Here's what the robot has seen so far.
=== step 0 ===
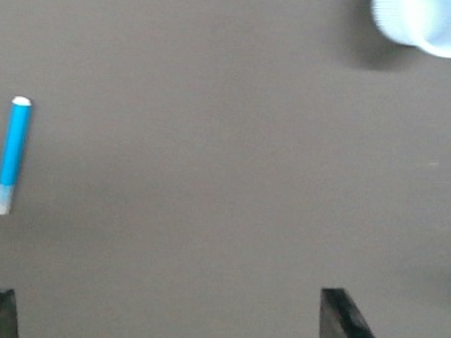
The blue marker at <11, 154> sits 53.8 cm from the camera.
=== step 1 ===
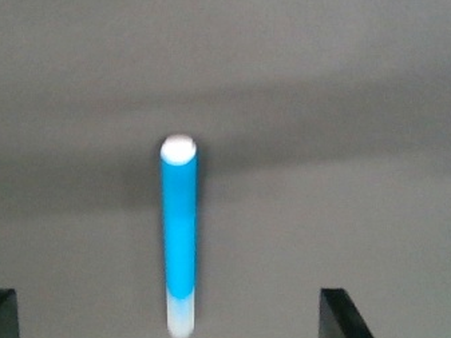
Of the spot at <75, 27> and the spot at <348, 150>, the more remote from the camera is the spot at <348, 150>.
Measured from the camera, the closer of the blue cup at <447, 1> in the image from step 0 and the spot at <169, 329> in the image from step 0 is the blue cup at <447, 1> in the image from step 0.
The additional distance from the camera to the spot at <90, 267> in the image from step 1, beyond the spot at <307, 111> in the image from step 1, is 5.8 cm.
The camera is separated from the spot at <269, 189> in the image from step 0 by 56.2 cm.
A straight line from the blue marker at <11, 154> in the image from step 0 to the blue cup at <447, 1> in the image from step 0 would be 46.8 cm long.
